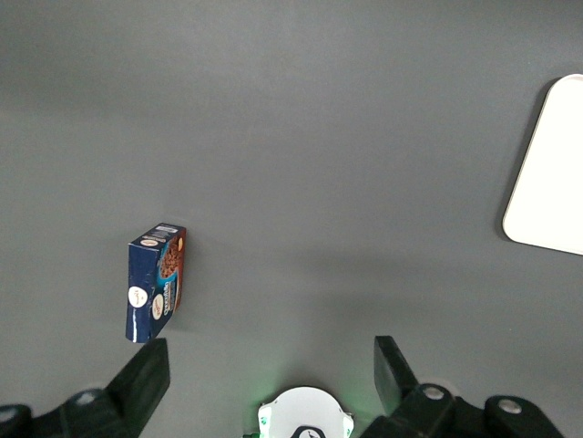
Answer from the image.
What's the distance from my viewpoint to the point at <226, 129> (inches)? approximately 22.5 inches
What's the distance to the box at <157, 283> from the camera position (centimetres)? approximately 52.5 centimetres
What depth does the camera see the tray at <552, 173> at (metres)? approximately 0.559 metres
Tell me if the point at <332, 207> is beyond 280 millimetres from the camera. yep
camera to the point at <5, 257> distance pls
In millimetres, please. approximately 638 millimetres
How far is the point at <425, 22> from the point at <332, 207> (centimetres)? approximately 31.3 centimetres
